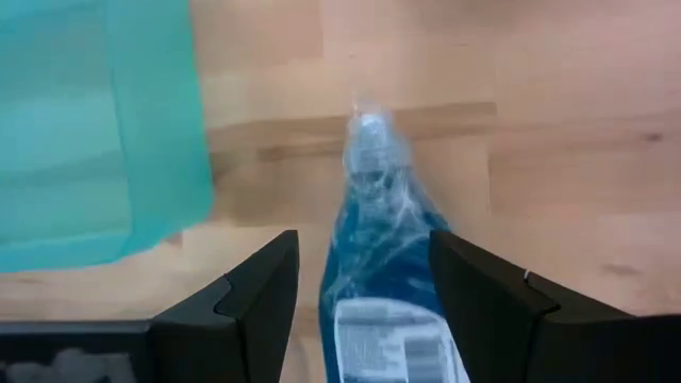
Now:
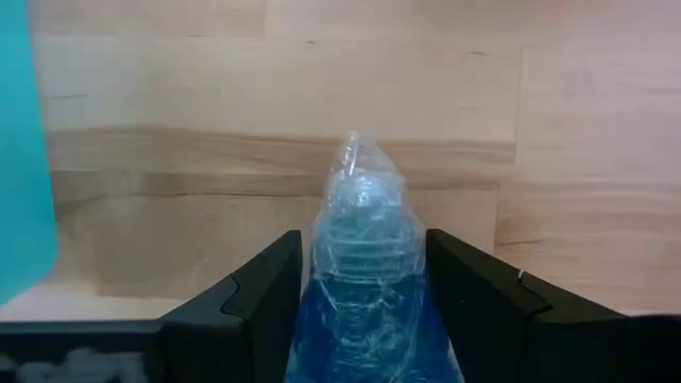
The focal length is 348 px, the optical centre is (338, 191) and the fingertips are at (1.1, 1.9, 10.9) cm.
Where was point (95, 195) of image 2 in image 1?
[234, 164]
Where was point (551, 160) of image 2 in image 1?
[522, 110]
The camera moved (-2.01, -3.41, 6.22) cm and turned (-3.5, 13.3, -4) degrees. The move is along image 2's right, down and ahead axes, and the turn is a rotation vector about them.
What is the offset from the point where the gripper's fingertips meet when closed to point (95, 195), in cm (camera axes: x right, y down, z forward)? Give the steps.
Same point in image 1: (234, 164)
Lens distortion: small
With the camera's turn undone = (234, 164) rotated by (3.5, -13.3, 4) degrees = (140, 127)
Disparity in y = 127 - 195 = -68 px
Pixels from centre = 127 - 191 = -64 px
Depth = (focal length × move down - pixels from centre × move ahead) / disparity = (348 × (-3.41) - (-64) × 6.22) / (-68) = (-1186.68 - (-398.08)) / (-68) = -788.6 / (-68) = 11.6 cm
Right of the camera = (x - centre x) × depth / focal length = (95 - 338) × 11.6 / 348 = -8.1 cm
Down from the camera = (y - centre y) × depth / focal length = (195 - 191) × 11.6 / 348 = 0.1 cm
Offset = (right, down, depth) - fingertips = (-8.1, 0.1, 11.6) - (1.1, 1.9, 10.9) = (-9.2, -1.8, 0.7) cm
Is that point where the fingertips would close? no
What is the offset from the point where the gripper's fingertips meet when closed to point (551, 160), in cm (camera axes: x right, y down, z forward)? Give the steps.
Same point in image 1: (522, 110)
Lens distortion: small
With the camera's turn undone = (522, 110) rotated by (3.5, -13.3, 4) degrees = (436, 105)
Disparity in x = 436 - 551 = -115 px
Pixels from centre = 436 - 338 = 98 px
Depth = (focal length × move right - pixels from centre × move ahead) / disparity = (348 × (-2.01) - 98 × 6.22) / (-115) = (-699.48 - 609.56) / (-115) = -1309.04 / (-115) = 11.4 cm
Right of the camera = (x - centre x) × depth / focal length = (551 - 338) × 11.4 / 348 = 7.0 cm
Down from the camera = (y - centre y) × depth / focal length = (160 - 191) × 11.4 / 348 = -1.0 cm
Offset = (right, down, depth) - fingertips = (7.0, -1.0, 11.4) - (1.1, 1.9, 10.9) = (5.9, -2.9, 0.5) cm
Is that point where the fingertips would close? no
